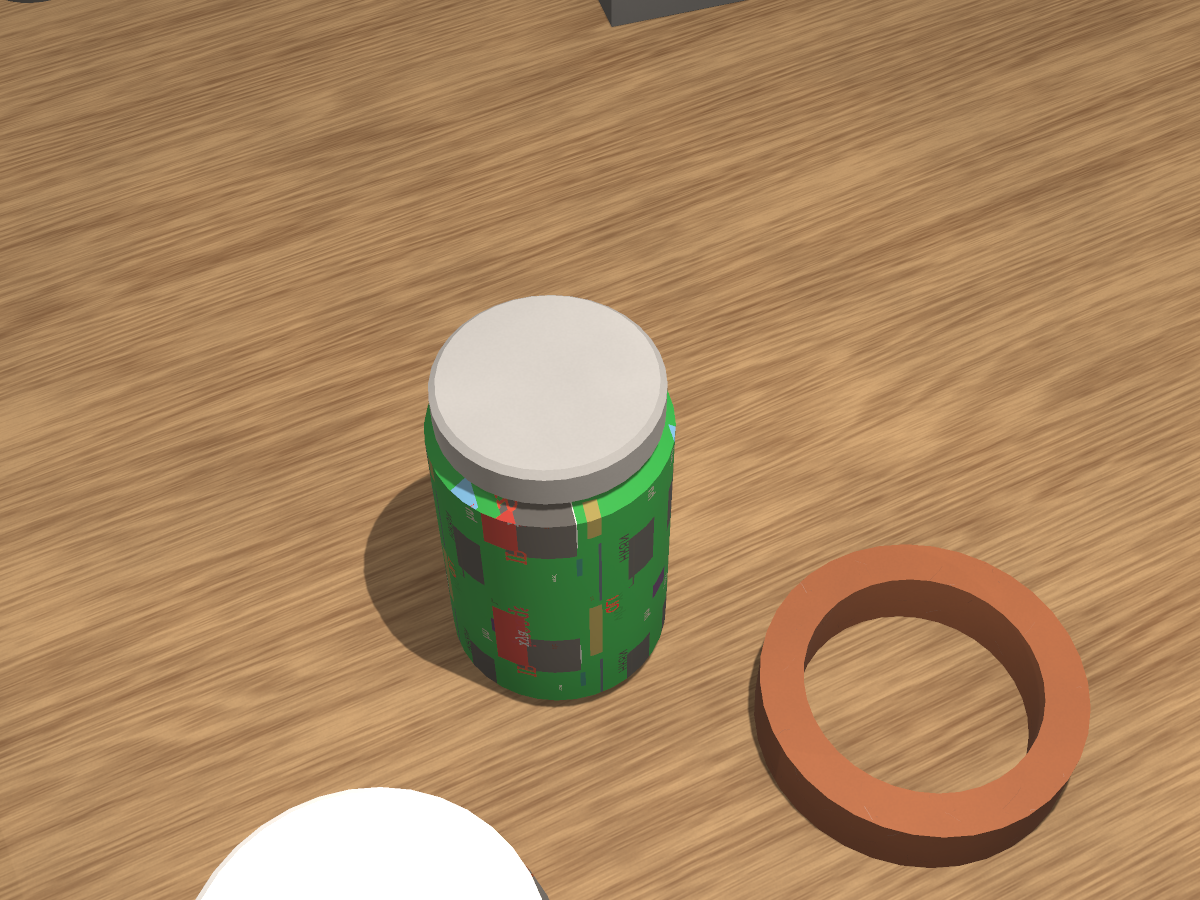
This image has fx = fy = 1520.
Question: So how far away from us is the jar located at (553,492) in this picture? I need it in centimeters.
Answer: 40.9 centimetres

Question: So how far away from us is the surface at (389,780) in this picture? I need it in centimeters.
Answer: 48.9 centimetres

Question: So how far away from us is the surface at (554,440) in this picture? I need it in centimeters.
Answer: 41.0 centimetres

